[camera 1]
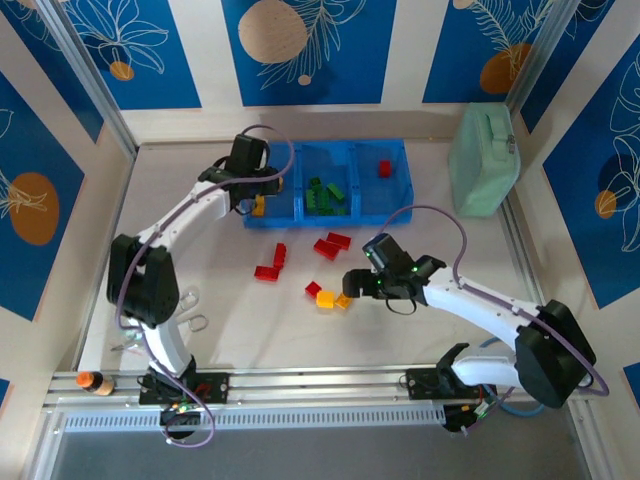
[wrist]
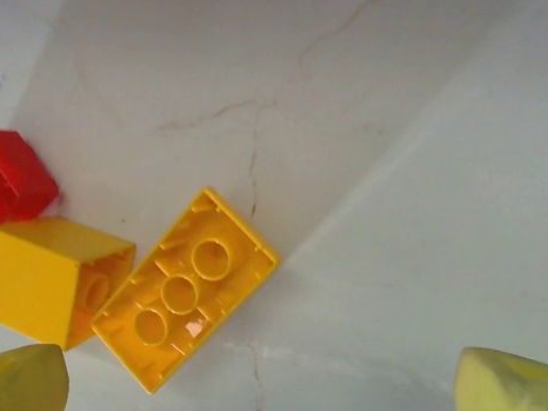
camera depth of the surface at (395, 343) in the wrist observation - 0.146 meters
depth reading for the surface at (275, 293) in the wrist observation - 0.156 meters
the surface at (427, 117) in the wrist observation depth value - 0.137 meters
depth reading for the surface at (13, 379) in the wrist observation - 0.075 meters
